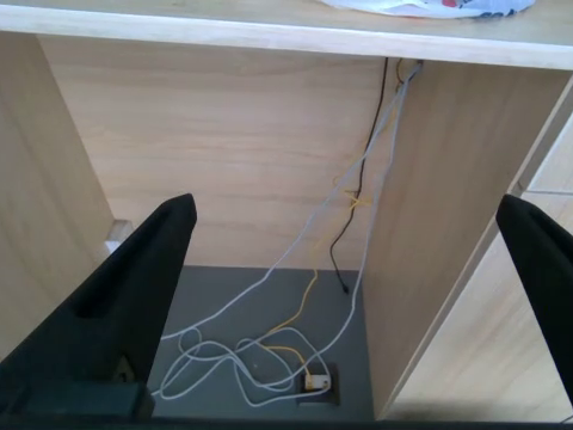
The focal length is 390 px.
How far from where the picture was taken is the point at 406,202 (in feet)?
2.650

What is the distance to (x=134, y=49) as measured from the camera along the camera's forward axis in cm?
84.4

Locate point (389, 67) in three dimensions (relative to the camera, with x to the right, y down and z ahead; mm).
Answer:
(209, -290, 803)

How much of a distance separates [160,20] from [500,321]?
0.590 metres

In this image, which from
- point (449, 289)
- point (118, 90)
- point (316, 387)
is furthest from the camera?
point (316, 387)

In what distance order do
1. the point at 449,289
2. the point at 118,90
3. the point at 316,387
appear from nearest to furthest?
the point at 449,289 → the point at 118,90 → the point at 316,387

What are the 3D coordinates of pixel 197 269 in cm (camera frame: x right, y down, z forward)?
(-26.6, 17.3, 129.4)

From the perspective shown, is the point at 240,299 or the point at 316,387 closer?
the point at 316,387

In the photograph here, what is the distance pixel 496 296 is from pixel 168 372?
87.0 cm

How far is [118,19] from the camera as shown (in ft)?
1.013

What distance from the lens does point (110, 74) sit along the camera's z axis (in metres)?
0.876

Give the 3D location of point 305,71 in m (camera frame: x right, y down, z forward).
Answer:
(0.042, -0.289, 0.837)

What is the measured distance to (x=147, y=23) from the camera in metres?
0.308

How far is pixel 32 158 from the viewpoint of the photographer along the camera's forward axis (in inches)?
32.96

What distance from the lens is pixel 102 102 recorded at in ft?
3.021

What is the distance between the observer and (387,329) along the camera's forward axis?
927 mm

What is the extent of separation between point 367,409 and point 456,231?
26.25 inches

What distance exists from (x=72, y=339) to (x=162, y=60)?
85.7 centimetres

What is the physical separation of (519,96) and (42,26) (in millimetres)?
433

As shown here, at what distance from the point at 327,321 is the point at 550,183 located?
0.865m

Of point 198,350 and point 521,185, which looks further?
point 198,350

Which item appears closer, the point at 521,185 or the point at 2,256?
the point at 521,185

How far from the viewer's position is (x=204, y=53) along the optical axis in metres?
0.835
